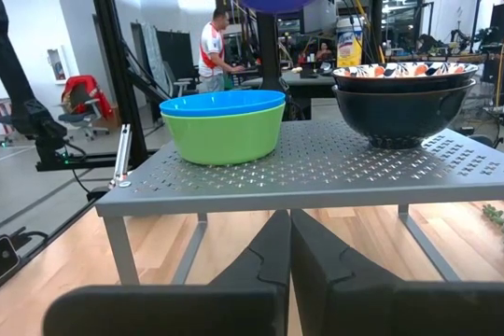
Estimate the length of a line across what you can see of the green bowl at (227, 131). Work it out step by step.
Physical span ≈ 9.5 cm
Edge pixels: (174, 141), (279, 132)
Span in the image = √((279 − 174)² + (141 − 132)²) = 105 px
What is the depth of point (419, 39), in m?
4.294
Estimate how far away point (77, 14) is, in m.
4.319
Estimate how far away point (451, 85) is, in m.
0.218
